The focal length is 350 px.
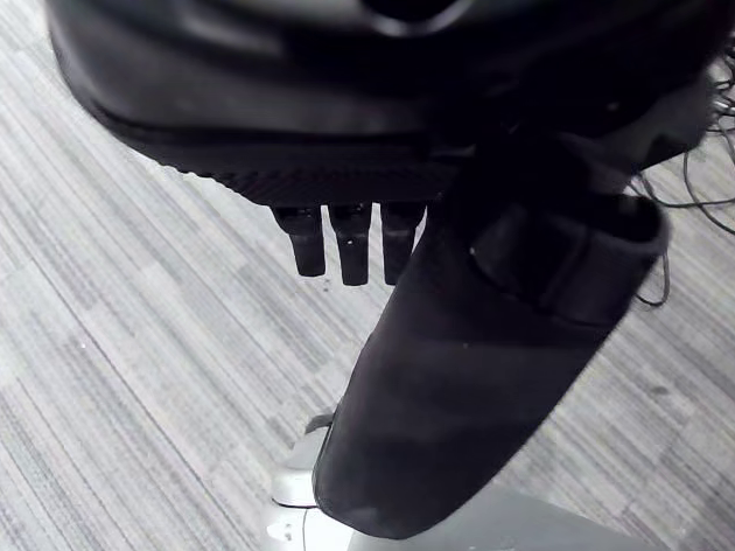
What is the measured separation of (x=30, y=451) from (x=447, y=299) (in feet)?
2.556

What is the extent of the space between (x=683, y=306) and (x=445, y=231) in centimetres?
81.3

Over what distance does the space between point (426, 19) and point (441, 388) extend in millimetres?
72

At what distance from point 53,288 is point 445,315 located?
0.822 meters

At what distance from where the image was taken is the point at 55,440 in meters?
0.568

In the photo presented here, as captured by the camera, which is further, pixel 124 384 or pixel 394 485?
pixel 124 384

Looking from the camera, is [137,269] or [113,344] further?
[137,269]

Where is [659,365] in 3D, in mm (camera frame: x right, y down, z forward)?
(522, 161, 598)

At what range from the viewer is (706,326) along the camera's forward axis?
621 mm

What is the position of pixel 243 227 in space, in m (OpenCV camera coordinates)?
(-0.241, -0.094, 0.707)

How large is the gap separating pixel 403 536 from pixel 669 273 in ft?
2.548

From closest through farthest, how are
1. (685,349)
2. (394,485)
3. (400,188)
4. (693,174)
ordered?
(400,188) → (394,485) → (685,349) → (693,174)

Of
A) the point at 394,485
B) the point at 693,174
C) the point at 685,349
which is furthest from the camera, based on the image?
the point at 693,174

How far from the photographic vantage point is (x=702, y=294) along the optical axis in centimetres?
63.9

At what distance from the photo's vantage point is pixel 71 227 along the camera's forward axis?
2.314 ft

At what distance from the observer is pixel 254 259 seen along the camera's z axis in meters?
0.681

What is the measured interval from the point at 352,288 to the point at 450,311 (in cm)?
58.2

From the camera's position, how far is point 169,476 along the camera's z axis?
1.803ft

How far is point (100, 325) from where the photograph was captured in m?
0.635

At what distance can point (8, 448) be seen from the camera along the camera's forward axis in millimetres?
563

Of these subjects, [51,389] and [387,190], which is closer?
[387,190]

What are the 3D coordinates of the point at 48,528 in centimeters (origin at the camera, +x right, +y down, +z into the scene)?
(-47.4, 37.6, 52.5)

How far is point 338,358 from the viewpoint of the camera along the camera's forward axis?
2.000ft
